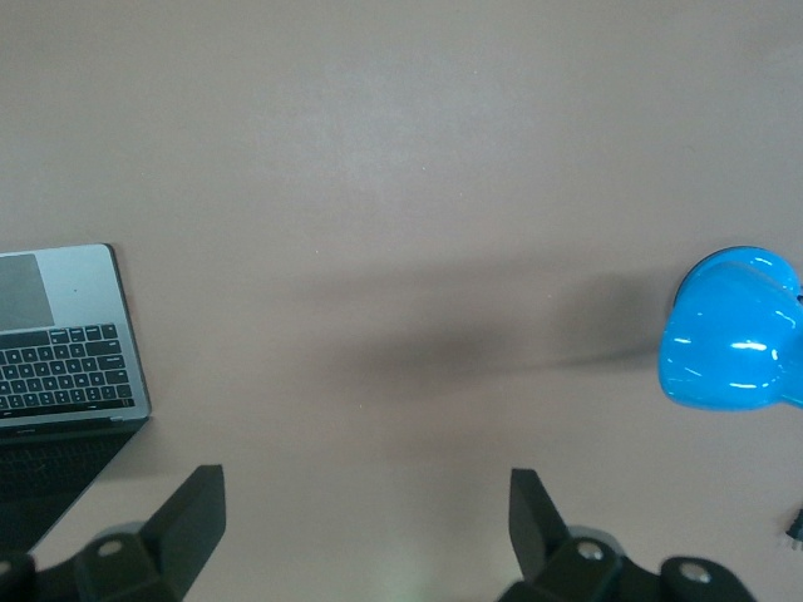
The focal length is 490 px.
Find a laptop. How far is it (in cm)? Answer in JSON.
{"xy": [73, 394], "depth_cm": 57.2}
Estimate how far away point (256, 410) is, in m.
0.58
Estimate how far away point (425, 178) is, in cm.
52.0
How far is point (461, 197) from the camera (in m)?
0.53
